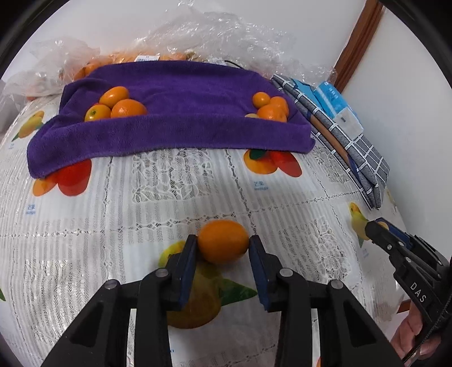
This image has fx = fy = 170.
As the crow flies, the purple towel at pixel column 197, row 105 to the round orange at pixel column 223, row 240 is 20.0 cm.
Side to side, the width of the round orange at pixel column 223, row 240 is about 3.4 cm.
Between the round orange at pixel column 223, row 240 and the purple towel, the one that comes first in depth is the round orange.
